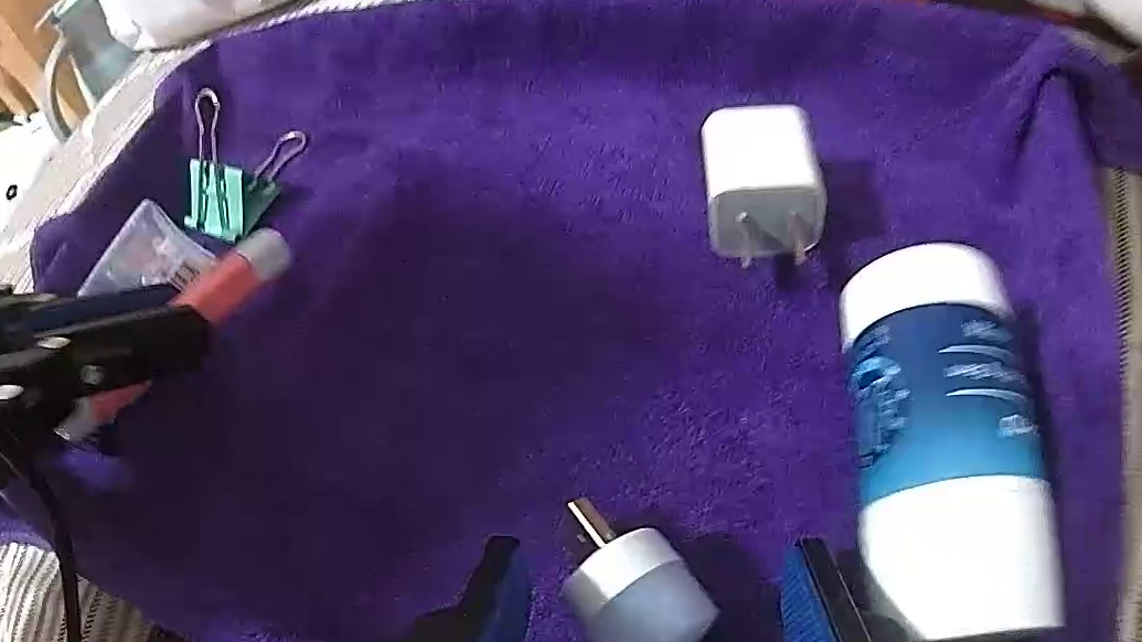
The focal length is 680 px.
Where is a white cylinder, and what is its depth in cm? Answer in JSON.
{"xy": [959, 545], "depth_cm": 9.9}
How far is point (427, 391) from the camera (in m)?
0.167
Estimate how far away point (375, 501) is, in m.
0.155
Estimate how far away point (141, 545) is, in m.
0.150
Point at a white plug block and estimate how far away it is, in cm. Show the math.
Position in the image: (762, 171)
Edges: (706, 189), (822, 180)
Size in the image = √((822 − 706)² + (189 − 180)²) = 116 px
Real size ≈ 2.7 cm
Distance from the camera = focal length × real size / size in the image = 680 × 2.7 / 116 = 15.8 cm
